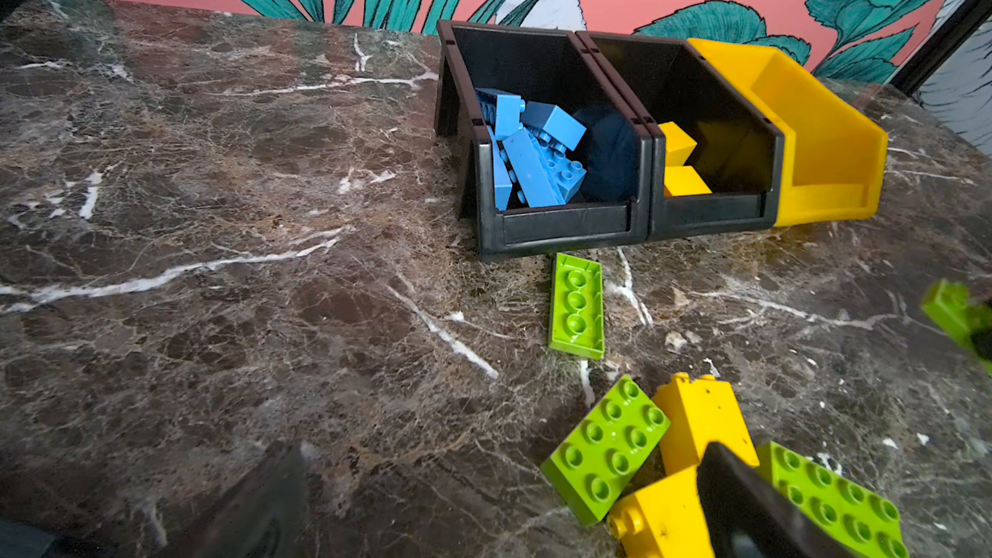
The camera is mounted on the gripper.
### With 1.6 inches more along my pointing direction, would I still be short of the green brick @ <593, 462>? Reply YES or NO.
YES.

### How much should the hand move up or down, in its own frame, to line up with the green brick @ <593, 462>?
Down 3.5 inches.

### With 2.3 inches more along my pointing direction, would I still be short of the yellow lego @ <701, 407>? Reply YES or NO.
YES.

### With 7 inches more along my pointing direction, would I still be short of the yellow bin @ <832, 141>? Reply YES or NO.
YES.

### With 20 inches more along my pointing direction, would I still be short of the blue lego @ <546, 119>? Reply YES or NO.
NO.

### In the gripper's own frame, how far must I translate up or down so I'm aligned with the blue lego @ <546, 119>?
Up 0.9 inches.

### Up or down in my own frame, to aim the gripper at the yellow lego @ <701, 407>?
Down.

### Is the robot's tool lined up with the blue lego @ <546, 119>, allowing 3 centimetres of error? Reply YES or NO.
NO.

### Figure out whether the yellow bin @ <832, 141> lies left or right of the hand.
Right.

